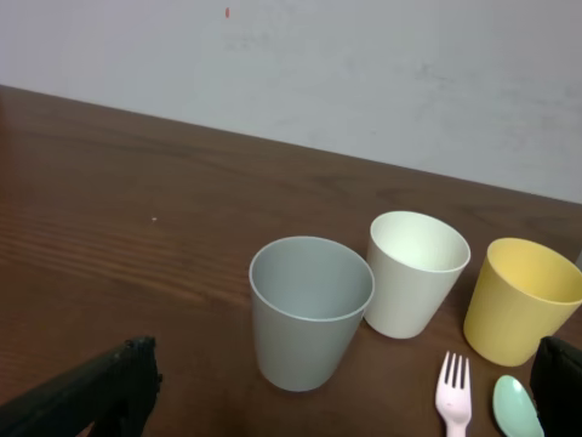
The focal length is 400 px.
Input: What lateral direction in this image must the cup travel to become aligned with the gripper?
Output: right
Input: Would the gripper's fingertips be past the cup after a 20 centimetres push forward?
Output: Yes
